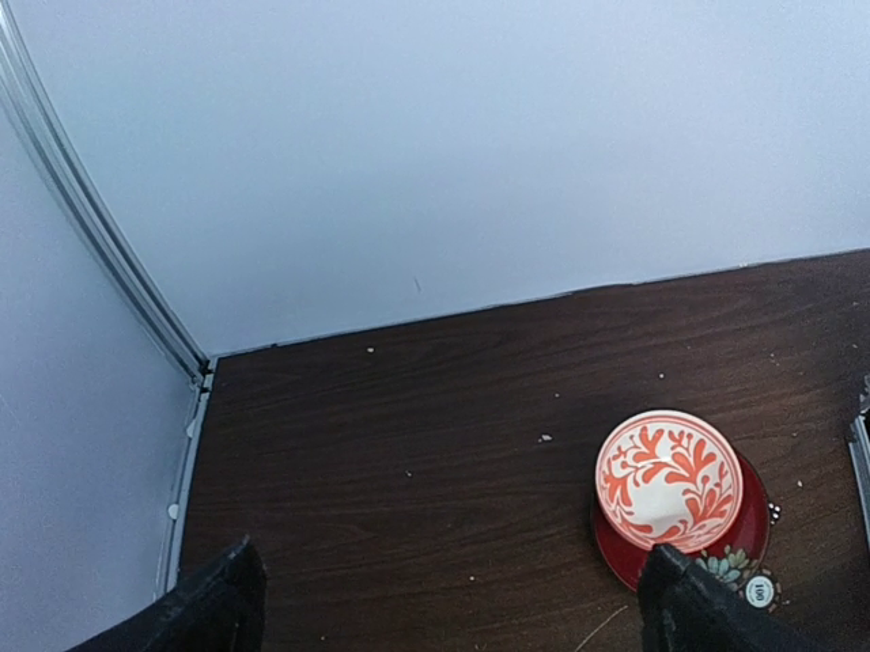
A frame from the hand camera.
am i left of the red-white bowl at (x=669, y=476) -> Yes
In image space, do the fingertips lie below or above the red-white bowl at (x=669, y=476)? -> In the photo, the fingertips are below the red-white bowl at (x=669, y=476).
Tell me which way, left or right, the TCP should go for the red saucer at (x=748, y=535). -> Aligning the TCP with the red saucer at (x=748, y=535) requires a shift to the right.
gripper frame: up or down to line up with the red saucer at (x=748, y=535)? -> In the gripper frame, the vertical direction toward the red saucer at (x=748, y=535) is down.
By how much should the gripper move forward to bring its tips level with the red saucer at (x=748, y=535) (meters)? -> Moving straight along its axis, the tool tip reaches the level of the red saucer at (x=748, y=535) after 0.140 meters.
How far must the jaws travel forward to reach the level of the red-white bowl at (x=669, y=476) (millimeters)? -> Looking down the gripper's axis, the fingertips are behind the red-white bowl at (x=669, y=476) by 196 millimeters.
